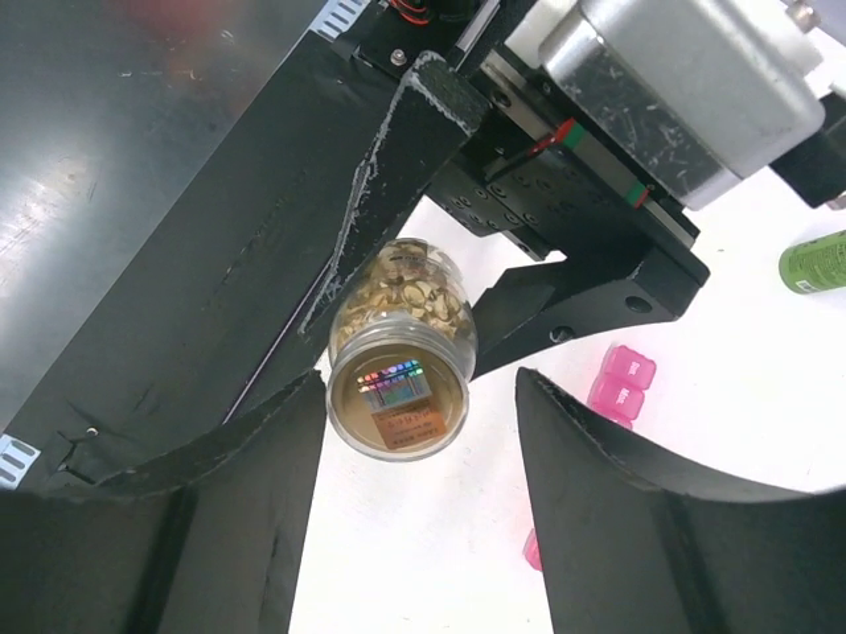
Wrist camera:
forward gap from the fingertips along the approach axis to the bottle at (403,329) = 0.8 cm
